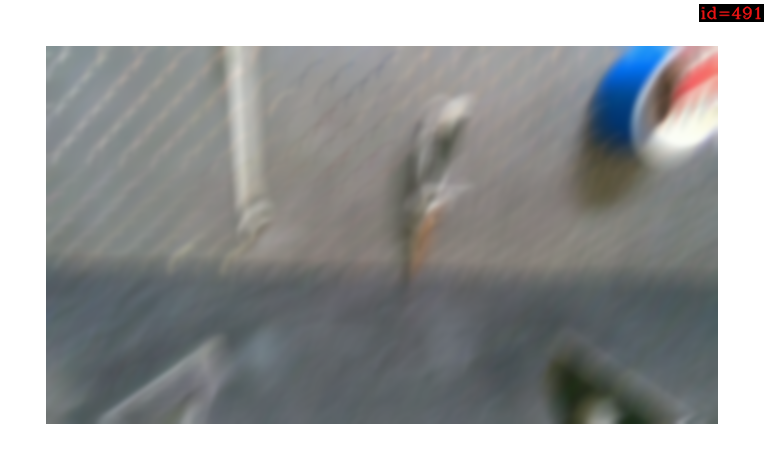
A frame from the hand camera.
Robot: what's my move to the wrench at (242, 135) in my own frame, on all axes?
left: 131 millimetres, up: 20 millimetres and forward: 226 millimetres

